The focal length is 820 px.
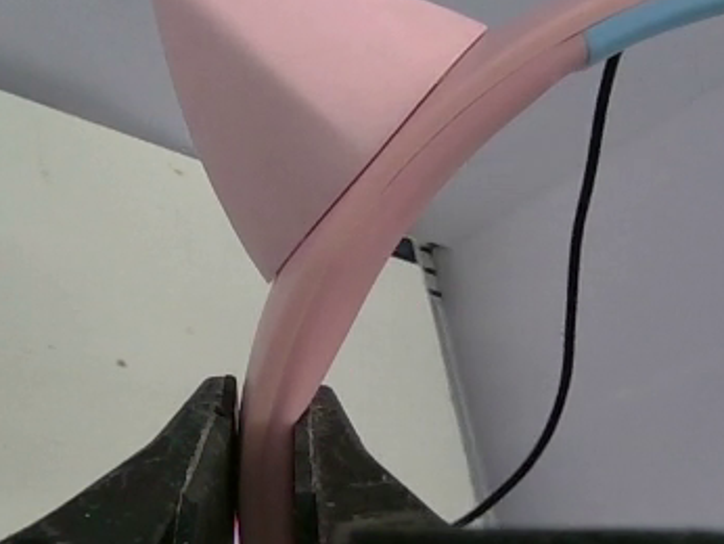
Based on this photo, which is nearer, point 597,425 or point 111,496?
point 111,496

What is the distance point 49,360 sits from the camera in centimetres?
55.4

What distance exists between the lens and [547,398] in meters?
0.870

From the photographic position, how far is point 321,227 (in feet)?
0.388

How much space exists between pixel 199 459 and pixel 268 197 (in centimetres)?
4.1

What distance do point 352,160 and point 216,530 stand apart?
0.053m

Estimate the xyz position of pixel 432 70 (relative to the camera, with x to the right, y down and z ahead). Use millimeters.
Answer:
(10, -28, 118)

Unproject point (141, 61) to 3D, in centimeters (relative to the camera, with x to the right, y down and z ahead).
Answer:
(-17.5, -16.6, 64.4)

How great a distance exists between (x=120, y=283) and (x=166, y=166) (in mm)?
139

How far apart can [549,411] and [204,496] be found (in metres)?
0.808

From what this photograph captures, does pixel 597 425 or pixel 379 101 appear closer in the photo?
pixel 379 101

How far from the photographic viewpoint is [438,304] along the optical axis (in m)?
0.954

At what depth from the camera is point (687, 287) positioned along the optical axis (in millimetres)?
794

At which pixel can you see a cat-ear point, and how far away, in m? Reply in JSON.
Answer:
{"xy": [296, 93], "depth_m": 0.117}

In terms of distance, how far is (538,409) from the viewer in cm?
87.3

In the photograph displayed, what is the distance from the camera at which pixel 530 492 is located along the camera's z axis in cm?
85.6

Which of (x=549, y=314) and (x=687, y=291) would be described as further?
(x=549, y=314)

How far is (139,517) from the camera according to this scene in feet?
0.273
